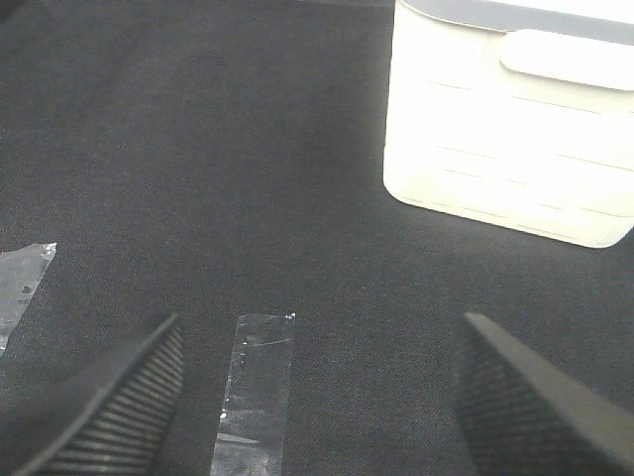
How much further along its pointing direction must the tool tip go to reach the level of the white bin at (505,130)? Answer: 10in
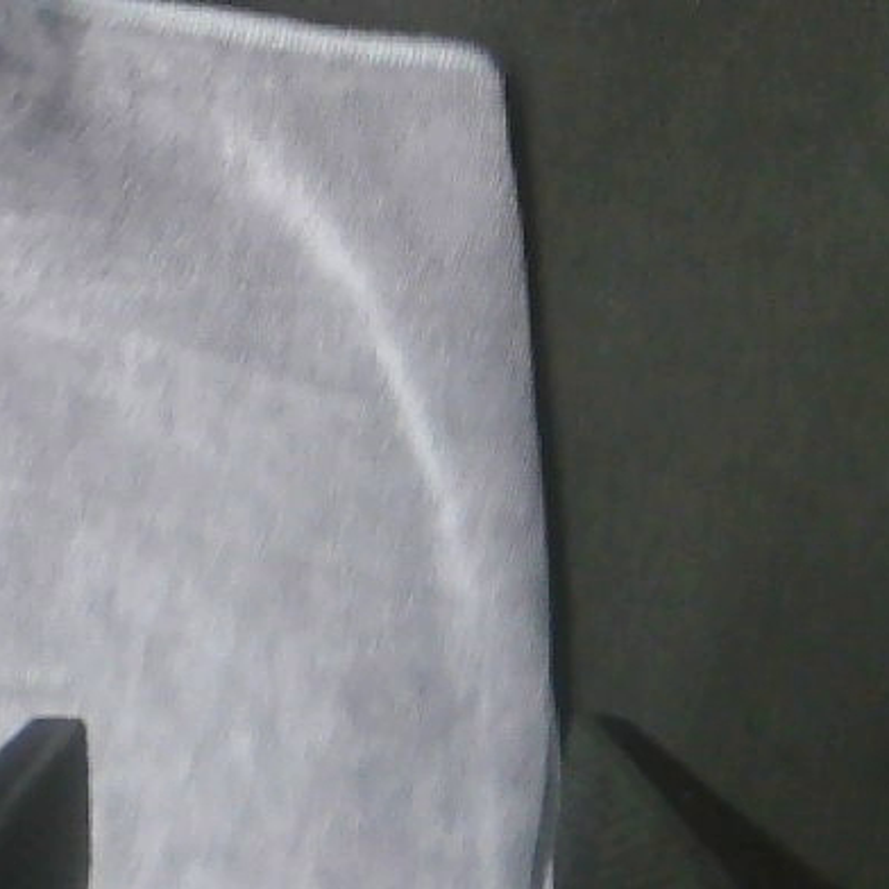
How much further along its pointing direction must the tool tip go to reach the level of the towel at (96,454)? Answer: 9in
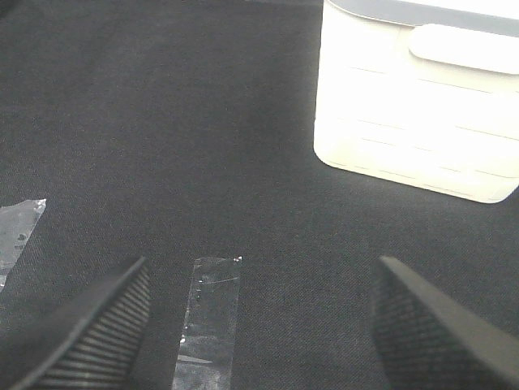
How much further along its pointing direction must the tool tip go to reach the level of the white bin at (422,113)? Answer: 10in
